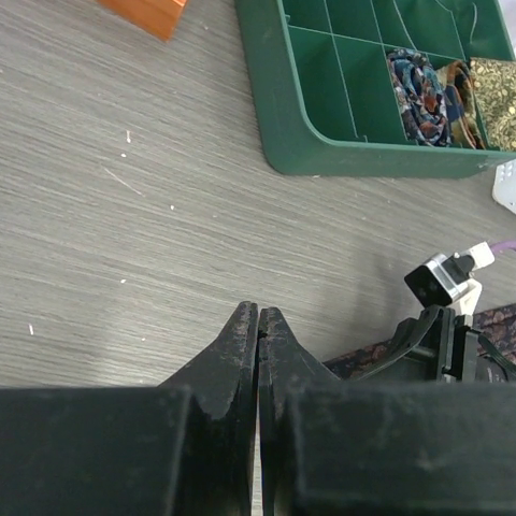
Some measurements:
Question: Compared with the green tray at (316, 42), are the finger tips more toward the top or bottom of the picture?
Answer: bottom

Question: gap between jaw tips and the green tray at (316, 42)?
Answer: 0.340 metres

